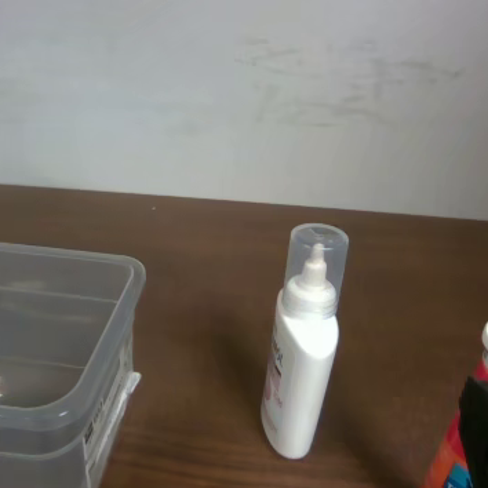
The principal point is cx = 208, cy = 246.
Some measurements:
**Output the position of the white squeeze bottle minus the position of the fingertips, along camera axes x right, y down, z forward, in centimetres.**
(5.1, 0.7, 14.2)

